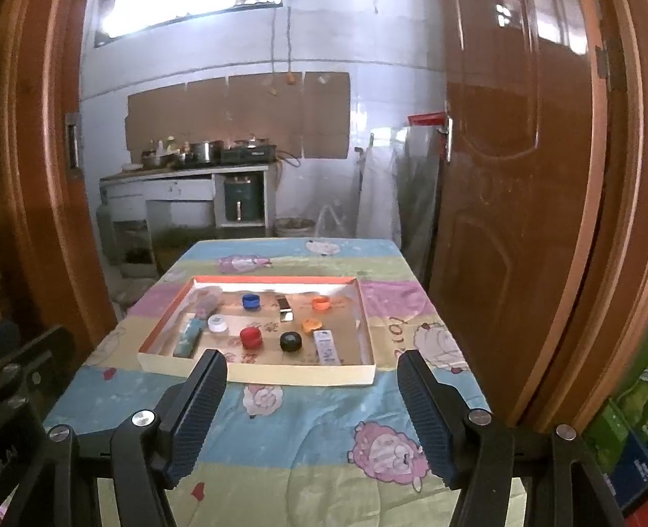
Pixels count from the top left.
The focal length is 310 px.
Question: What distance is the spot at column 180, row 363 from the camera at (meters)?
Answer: The camera is 0.338 m from the spot at column 180, row 363.

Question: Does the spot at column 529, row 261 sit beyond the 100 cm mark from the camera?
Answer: no

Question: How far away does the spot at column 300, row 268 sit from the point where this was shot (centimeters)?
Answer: 65.6 cm, roughly.

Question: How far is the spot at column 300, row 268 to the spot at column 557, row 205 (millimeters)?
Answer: They're about 548 mm apart.

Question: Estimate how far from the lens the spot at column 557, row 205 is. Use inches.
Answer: 18.8 in from the camera.

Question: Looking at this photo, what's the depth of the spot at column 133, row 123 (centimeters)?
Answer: 203.4 cm, roughly.

